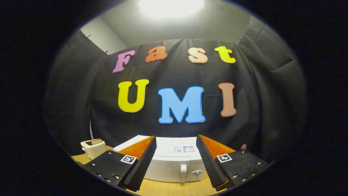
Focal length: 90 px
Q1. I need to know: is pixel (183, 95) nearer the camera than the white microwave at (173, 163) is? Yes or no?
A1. no

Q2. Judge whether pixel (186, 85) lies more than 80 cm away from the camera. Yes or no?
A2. no

